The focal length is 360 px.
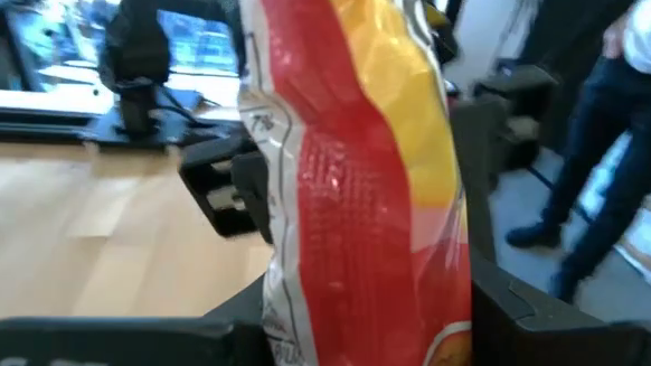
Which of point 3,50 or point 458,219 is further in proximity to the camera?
point 3,50

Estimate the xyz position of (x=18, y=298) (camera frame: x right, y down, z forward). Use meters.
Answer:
(-0.264, 0.099, 0.322)

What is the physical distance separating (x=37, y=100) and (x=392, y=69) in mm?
717

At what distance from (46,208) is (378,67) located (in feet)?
1.589

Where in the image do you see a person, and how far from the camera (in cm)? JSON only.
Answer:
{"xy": [628, 109], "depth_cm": 120.1}

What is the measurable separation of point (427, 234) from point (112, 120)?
1.990 ft

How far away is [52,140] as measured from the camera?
0.527 metres

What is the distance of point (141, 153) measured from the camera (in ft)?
1.760

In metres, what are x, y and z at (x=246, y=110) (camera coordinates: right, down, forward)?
(-0.014, -0.013, 0.068)

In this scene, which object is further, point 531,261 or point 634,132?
point 531,261

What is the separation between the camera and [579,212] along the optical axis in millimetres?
2167

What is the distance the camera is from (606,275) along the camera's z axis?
171.9 centimetres

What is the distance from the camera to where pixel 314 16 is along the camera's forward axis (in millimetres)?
62

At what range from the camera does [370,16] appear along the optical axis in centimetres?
6.2

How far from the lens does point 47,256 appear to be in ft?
1.187

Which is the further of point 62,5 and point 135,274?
point 62,5

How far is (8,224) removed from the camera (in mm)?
393

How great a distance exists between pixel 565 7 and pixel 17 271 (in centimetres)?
328.7
